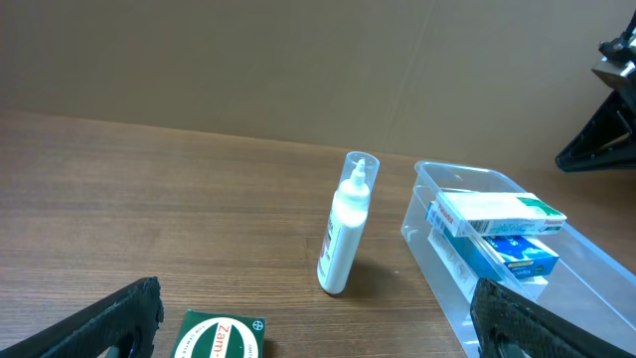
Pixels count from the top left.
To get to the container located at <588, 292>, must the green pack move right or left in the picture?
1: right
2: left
1

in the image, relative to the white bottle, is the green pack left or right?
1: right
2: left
2

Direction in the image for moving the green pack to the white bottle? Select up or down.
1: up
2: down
1

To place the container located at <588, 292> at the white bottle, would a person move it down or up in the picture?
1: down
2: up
2

